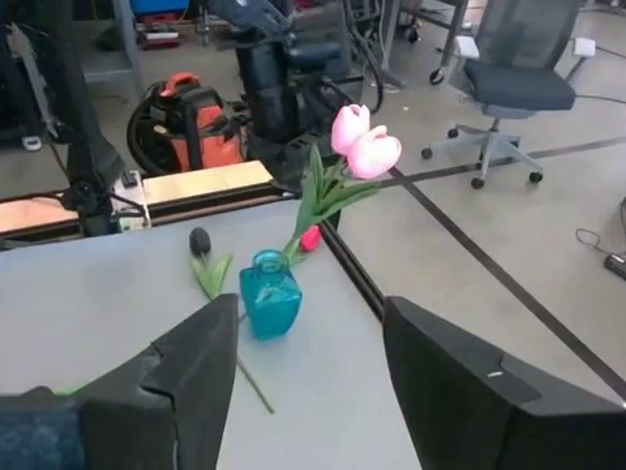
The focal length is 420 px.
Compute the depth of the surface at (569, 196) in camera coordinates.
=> about 2518 mm
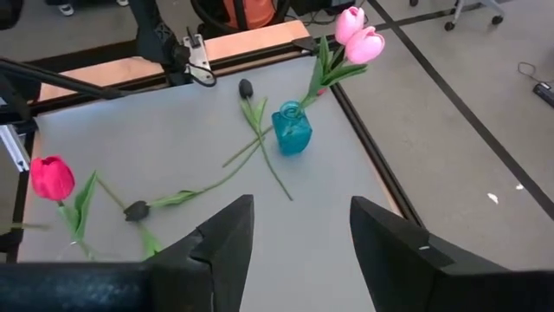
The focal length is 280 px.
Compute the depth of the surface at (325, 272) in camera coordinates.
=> about 496 mm
